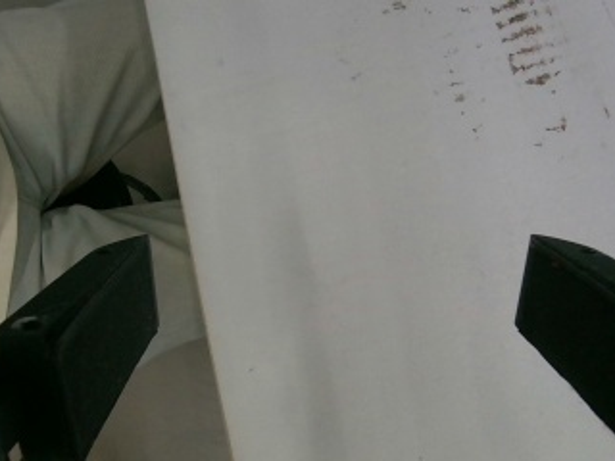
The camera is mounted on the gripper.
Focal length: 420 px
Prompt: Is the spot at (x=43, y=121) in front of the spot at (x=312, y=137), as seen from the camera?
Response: No

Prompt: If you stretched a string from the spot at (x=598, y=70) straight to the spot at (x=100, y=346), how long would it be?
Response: 32.7 cm

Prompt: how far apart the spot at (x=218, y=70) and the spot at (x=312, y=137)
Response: 7.4 cm

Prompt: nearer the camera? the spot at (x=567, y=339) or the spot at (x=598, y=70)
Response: The spot at (x=567, y=339)

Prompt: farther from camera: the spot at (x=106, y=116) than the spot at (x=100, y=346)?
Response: Yes

